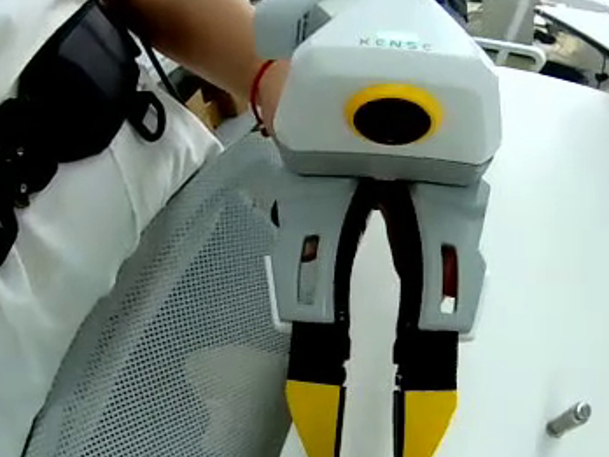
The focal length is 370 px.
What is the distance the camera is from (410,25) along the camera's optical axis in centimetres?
9.2

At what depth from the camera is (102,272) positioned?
0.639 ft

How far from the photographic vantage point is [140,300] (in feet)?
0.81

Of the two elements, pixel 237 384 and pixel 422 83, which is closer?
pixel 422 83

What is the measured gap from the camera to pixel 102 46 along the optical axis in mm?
176

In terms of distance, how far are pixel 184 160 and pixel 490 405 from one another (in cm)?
30.0

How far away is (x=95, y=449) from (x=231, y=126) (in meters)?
1.85

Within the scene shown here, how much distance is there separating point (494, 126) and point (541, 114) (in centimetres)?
50.5

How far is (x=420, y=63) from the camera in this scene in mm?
89

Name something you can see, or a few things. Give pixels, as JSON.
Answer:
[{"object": "mesh chair", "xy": [147, 389]}]

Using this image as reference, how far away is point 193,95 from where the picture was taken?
5.129 ft

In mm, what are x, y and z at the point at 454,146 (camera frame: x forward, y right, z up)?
(111, 47, 28)

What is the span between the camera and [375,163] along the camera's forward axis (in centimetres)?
13.2

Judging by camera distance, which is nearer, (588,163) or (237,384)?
(237,384)

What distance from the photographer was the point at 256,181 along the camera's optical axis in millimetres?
315

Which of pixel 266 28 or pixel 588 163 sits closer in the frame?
pixel 266 28

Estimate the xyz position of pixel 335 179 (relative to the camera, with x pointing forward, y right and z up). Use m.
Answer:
(0.147, 0.012, 0.020)

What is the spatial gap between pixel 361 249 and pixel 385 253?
0.083 feet
